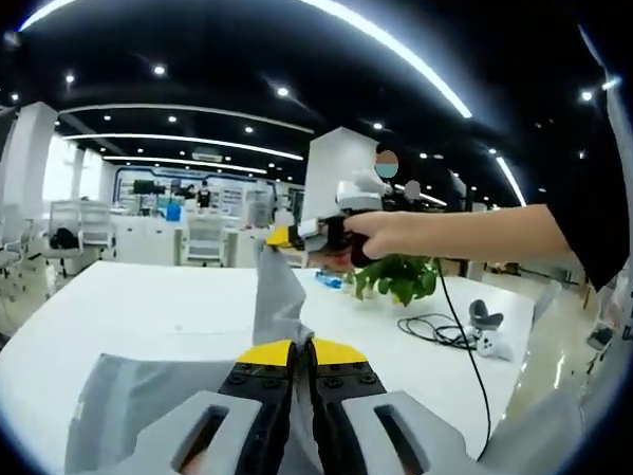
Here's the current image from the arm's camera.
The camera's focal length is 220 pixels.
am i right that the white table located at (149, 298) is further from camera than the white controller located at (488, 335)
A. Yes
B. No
A.
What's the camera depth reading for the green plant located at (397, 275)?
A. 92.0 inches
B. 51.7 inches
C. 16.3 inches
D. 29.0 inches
D.
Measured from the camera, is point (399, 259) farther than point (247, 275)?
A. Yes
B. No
B.
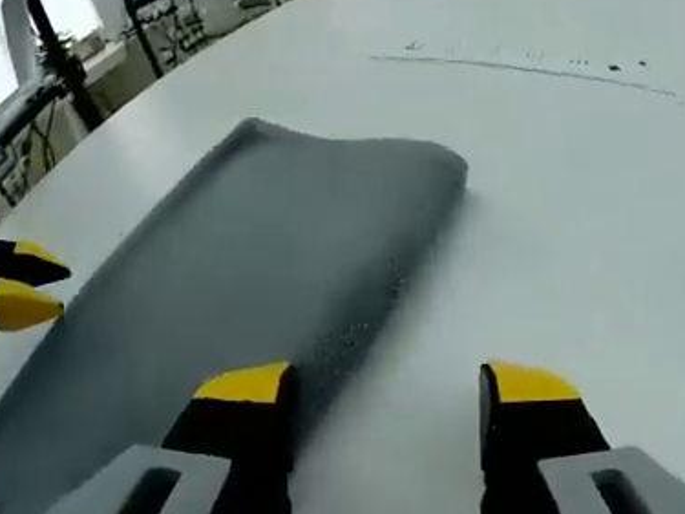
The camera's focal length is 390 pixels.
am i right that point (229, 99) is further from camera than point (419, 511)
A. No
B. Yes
B.
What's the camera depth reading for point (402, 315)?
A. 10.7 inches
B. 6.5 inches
B.
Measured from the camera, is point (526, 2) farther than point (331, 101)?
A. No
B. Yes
B.
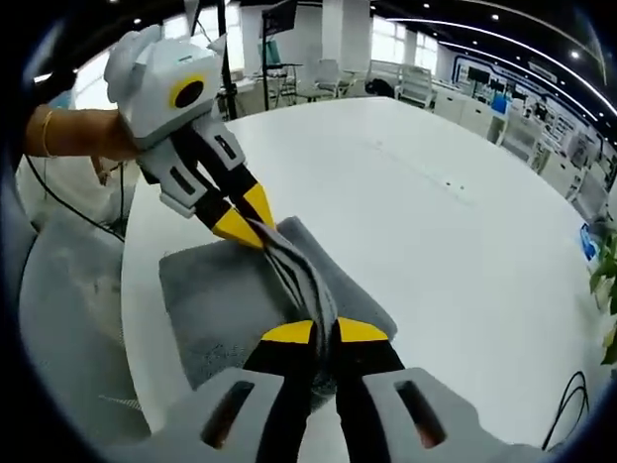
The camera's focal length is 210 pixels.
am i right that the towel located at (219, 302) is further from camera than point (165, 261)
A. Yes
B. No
B.
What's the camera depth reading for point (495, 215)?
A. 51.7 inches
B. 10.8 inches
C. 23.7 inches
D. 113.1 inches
B.
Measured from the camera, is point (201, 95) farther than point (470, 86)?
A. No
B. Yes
A.
